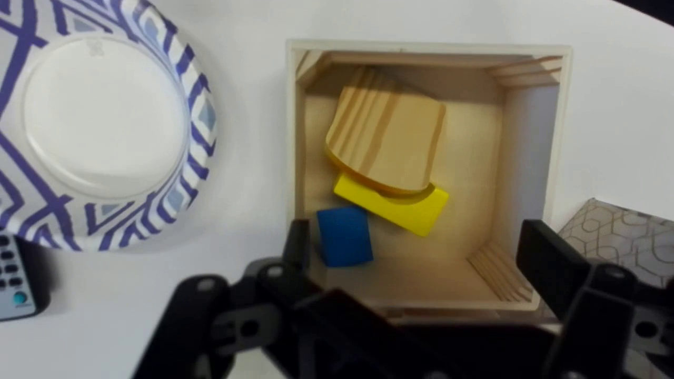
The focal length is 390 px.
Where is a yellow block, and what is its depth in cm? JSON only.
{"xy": [395, 203], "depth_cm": 21.7}
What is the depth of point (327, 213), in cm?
23.1
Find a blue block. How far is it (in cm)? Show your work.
Pixel: (344, 237)
Edge pixels: (340, 207), (348, 266)
Size in the image = √((348 - 340)² + (266 - 207)²) = 60 px
True size ≈ 3.7 cm
Depth = focal length · true size / size in the image = 390 · 3.7 / 60 = 24.1 cm
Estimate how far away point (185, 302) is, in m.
0.10
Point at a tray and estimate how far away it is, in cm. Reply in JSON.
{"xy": [421, 48], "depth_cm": 17.4}
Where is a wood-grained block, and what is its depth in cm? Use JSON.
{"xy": [389, 131], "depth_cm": 21.2}
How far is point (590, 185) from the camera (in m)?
0.25
